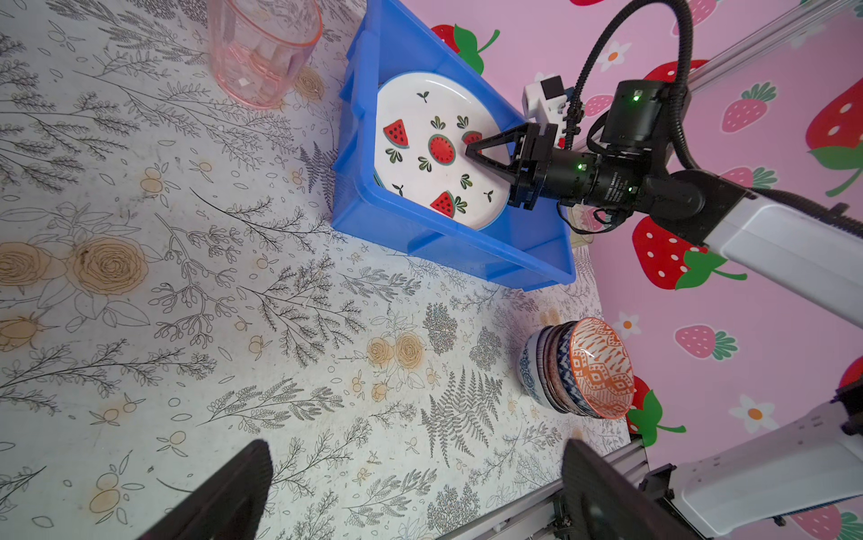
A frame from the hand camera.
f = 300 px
Quick one: left or right to line the gripper up with the white watermelon plate at <434, 149>? -> right
Looking at this photo, which direction (right or left) should the gripper shift to avoid the pink tumbler? -> right
Someone wants to drag the blue plastic bin at <448, 239> to the pink tumbler. Do they drag it right or left in the picture? -> left
Thinking about the white watermelon plate at <434, 149>, would the pink tumbler need to go farther away from the camera or closer to the camera to end up in the same spot? -> farther
If the blue plastic bin at <448, 239> were slid to the pink tumbler, which way would it move in the image, down or up? -> up
i'm wondering: would 5 inches forward leave the fingertips short of the blue plastic bin at <448, 239>? Yes or no? -> yes
